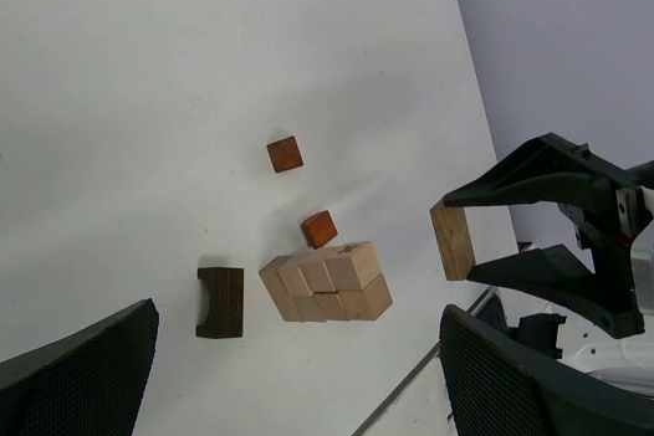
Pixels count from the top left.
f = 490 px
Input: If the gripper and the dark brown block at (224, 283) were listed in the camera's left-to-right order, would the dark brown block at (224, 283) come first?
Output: Yes
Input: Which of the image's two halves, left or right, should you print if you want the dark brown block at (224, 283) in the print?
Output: Left
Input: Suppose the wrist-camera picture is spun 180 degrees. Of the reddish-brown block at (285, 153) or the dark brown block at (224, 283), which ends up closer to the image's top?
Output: The dark brown block
